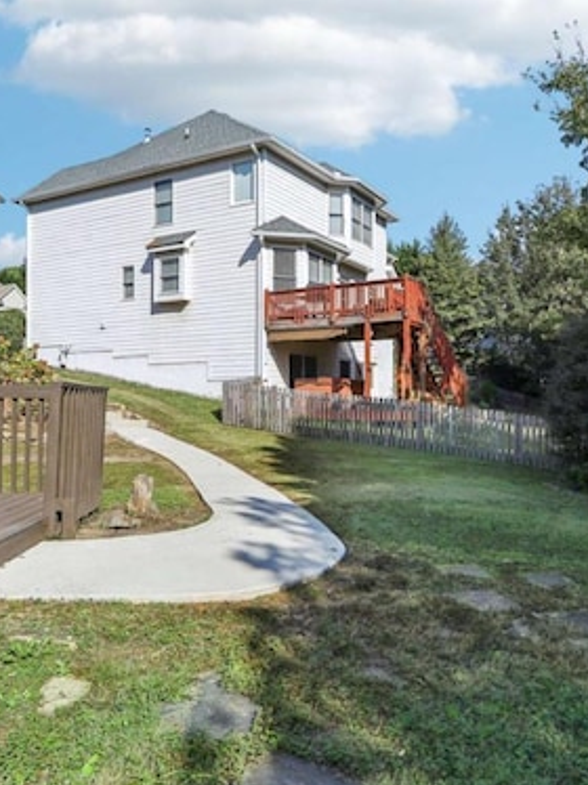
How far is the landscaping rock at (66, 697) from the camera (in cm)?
278.7
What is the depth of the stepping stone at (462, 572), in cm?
487.5
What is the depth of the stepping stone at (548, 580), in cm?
470.7
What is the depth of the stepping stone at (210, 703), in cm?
263.9
